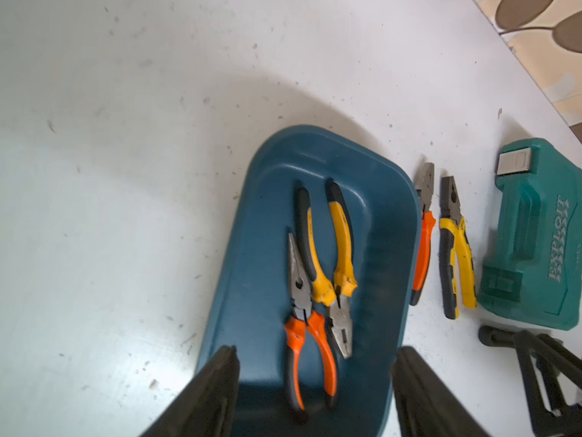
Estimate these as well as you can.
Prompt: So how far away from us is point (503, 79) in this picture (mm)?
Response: Its depth is about 373 millimeters.

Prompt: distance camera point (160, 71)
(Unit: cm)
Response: Approximately 21.3 centimeters.

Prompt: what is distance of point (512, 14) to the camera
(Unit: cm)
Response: Estimated at 36.2 centimeters.

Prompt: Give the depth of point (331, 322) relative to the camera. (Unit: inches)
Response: That's 9.9 inches.

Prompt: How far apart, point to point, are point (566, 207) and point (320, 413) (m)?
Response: About 0.444 meters.

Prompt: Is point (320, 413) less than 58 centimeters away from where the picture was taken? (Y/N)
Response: Y

